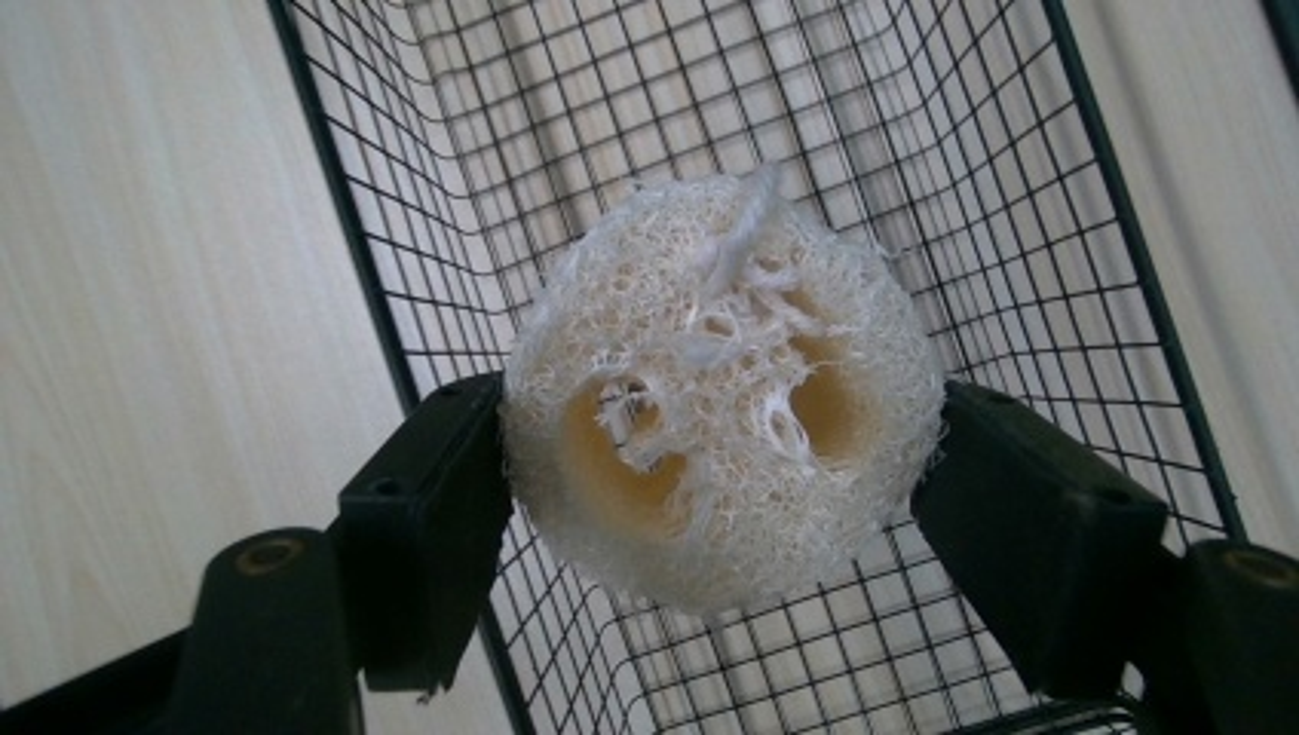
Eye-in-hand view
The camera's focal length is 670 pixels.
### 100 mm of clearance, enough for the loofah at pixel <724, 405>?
Yep

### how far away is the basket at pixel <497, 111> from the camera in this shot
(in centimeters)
21.4 cm

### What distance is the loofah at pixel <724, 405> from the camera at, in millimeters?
75 mm

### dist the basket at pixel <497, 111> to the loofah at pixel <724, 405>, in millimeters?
174 mm

